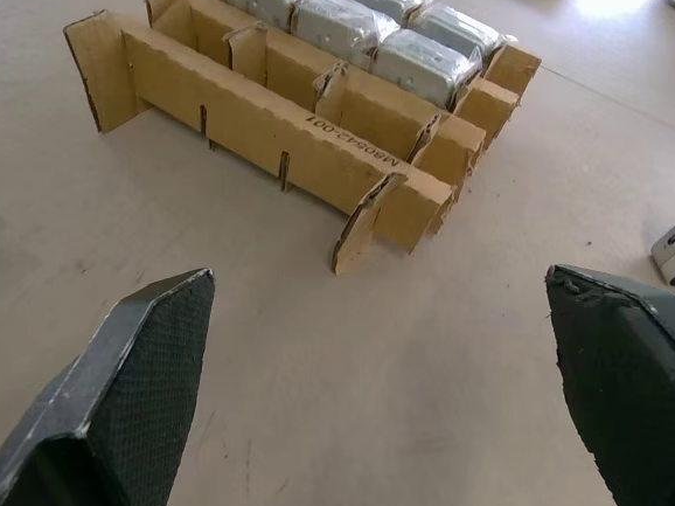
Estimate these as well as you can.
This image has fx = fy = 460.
Query: How far away does point [84, 193] sit from the point where this was shot? Answer in a sentence.
Result: From where the picture was taken, point [84, 193] is about 19.8 centimetres away.
Query: Depth estimate for point [430, 200], please. Answer in a sentence.
Result: The z-distance from the camera to point [430, 200] is 18.5 centimetres.
Query: I want to know how far point [419, 29] is from the camera. Answer in a sentence.
Result: Looking through the camera, point [419, 29] is about 25.3 centimetres away.
Query: How far is point [269, 104] away from point [419, 29]? Answer in a sentence.
Result: The segment joining point [269, 104] and point [419, 29] has a length of 10.9 centimetres.
Query: please estimate depth for point [269, 104]
Answer in a sentence.
Result: Point [269, 104] appears at a camera distance of 19.8 centimetres.
Query: please estimate depth for point [12, 313]
Answer in a sentence.
Result: The image puts point [12, 313] at a depth of 15.9 centimetres.
Query: From this vantage point, how far off is point [644, 97]? Answer in a sentence.
Result: The camera depth at point [644, 97] is 34.4 centimetres.
